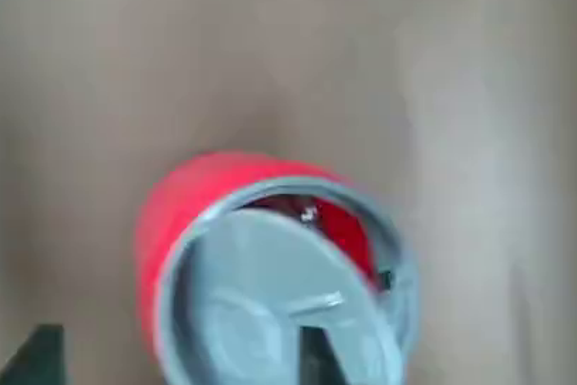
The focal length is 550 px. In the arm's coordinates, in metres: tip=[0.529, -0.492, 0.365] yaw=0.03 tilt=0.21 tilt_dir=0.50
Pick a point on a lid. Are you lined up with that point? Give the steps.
Lid: pixel (260, 273)
Spot straight below the gripper: (135, 209)
Error right in the image ≈ 0.066 m
Error up in the image ≈ -0.018 m
Image right, in the arm's axes = (cos(yaw), sin(yaw)) = (cos(0.03), sin(0.03)) = (1.000, 0.030)
Image up, in the arm's axes = (-sin(yaw), cos(yaw)) = (-0.030, 1.000)
Move = error right · image right + error up · image up = 0.066 · (1.000, 0.030) + (-0.018) · (-0.030, 1.000) = (0.067, -0.016) m
Target = tip + move = (0.529, -0.492) + (0.067, -0.016) = (0.596, -0.508) m
Distance to move = √(0.067² + (-0.016)²) = 0.069 m
Lined up (within 0.02 m)? 0.069 ≥ 0.02, so no
